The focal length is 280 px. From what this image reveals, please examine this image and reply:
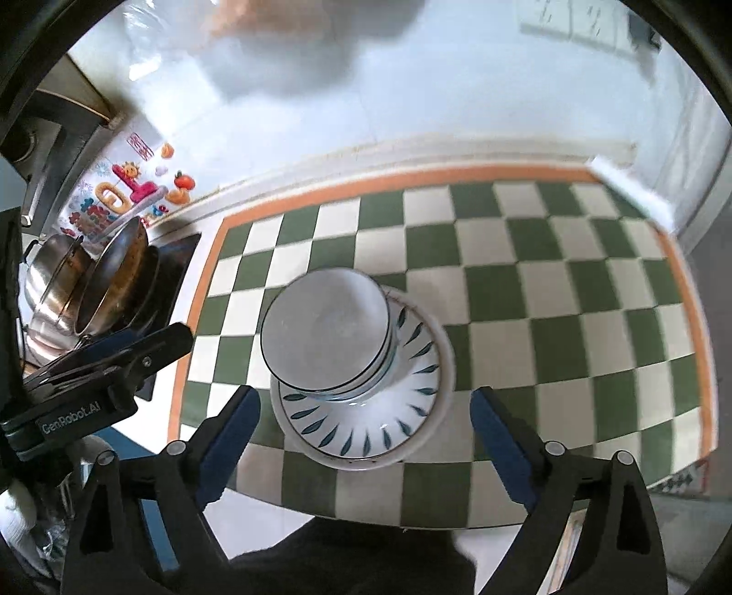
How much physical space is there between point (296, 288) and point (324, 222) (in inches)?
9.43

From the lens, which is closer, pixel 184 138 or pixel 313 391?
pixel 313 391

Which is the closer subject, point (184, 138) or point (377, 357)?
point (377, 357)

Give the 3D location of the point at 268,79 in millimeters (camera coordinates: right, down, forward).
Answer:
(-151, -366, 318)

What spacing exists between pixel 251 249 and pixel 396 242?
269 millimetres

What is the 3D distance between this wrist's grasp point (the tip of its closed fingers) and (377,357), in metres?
0.08

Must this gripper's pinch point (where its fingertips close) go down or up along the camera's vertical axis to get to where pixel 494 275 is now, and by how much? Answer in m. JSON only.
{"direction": "up", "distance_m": 0.081}

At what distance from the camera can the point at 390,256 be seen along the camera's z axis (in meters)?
0.39

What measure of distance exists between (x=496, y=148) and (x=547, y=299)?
11.60 inches

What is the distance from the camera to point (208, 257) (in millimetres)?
526

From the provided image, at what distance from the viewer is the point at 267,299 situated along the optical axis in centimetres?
42.1

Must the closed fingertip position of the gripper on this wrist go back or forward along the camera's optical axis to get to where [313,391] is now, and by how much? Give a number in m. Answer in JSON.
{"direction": "forward", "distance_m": 0.071}

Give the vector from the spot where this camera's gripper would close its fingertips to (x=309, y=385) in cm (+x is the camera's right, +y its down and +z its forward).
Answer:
(-4.2, 1.9, 7.5)

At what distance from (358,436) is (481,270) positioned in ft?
0.81

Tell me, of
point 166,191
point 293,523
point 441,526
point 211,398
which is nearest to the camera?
point 441,526

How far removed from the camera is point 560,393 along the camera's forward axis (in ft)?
0.82

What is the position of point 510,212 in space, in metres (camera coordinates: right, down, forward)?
(0.216, -0.146, 0.363)

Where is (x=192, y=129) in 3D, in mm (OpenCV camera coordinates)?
(-330, -348, 388)

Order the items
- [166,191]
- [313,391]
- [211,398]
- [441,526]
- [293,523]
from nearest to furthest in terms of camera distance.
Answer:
1. [313,391]
2. [441,526]
3. [211,398]
4. [166,191]
5. [293,523]

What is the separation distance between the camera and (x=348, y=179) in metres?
0.49

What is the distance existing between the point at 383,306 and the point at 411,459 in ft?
0.57

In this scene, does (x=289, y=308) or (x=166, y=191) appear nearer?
(x=289, y=308)

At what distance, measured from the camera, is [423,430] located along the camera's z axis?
243mm

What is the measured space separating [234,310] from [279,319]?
0.24 metres

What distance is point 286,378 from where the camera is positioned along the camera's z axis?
21.0 cm

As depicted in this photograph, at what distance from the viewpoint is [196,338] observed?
43.8cm

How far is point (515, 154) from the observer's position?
0.40 m
